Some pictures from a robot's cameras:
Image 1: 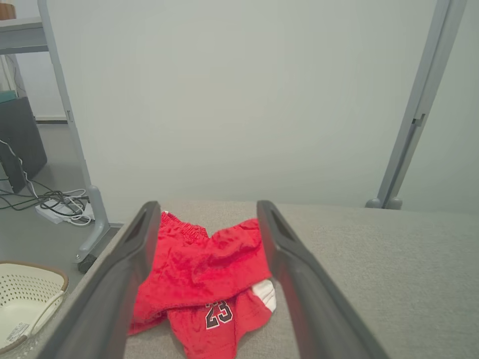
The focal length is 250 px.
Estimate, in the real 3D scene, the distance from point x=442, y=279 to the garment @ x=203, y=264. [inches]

12.7in

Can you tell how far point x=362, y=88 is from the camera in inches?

27.0in

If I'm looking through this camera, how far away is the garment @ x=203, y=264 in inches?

11.7in

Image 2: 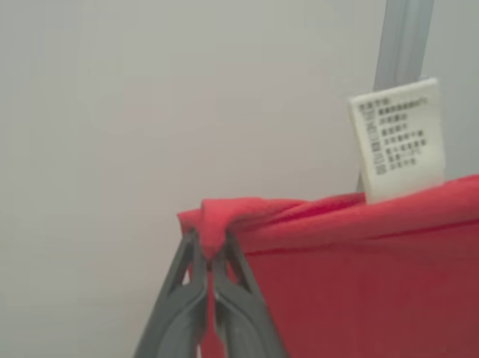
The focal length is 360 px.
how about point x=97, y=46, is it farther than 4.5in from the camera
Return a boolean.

true

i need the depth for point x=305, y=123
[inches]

15.3in

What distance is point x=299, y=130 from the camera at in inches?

15.3in

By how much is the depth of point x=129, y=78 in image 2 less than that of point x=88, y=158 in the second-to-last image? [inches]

19.8in

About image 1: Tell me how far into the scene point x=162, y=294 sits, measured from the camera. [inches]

10.4in

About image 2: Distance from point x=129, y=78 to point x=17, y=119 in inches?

3.8in

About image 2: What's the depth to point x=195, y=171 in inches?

14.0in

